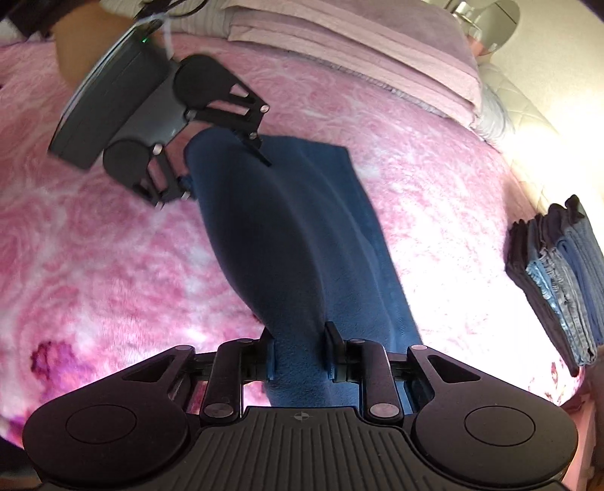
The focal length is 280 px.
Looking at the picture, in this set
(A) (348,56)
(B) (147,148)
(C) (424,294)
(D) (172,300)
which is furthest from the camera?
(A) (348,56)

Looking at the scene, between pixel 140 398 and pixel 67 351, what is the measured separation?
0.190 m

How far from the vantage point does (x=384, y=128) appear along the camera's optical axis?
0.543 m

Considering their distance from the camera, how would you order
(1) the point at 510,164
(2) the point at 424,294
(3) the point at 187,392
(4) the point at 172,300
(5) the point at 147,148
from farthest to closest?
1. (1) the point at 510,164
2. (2) the point at 424,294
3. (4) the point at 172,300
4. (5) the point at 147,148
5. (3) the point at 187,392

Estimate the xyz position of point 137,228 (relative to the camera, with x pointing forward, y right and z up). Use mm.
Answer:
(251, -150, 42)

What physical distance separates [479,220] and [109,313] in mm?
643

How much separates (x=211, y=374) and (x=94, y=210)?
262 millimetres

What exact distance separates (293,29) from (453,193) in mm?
553

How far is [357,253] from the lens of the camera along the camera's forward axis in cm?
27.1

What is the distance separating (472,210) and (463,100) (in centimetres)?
43.2

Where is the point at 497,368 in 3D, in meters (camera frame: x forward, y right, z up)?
(0.328, 0.300, -0.140)

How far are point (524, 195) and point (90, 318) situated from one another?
46.71 inches

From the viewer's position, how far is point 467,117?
708mm

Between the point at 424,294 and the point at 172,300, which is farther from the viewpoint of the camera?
the point at 424,294

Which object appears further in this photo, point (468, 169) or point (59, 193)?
point (468, 169)

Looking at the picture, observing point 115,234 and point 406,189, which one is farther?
point 406,189

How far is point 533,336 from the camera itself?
402mm

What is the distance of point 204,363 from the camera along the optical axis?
0.294 feet

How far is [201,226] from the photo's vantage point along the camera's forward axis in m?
0.276

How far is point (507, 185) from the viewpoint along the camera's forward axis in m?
0.726

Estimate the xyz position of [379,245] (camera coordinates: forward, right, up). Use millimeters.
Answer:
(320, 99, 30)

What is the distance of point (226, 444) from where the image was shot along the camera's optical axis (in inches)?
1.93

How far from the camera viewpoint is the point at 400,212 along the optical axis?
40.2 centimetres
